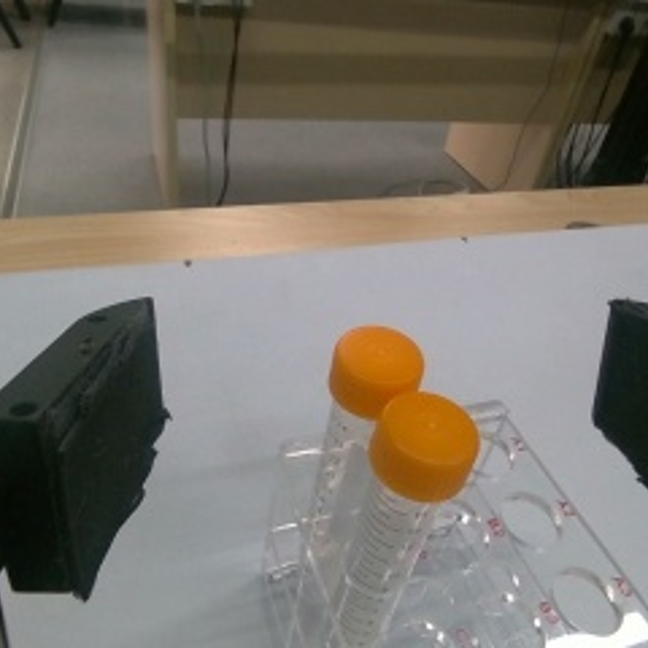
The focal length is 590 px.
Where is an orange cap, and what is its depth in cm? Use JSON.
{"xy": [425, 441], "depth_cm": 11.3}
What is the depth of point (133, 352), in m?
0.083
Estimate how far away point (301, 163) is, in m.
2.108
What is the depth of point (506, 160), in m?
1.926
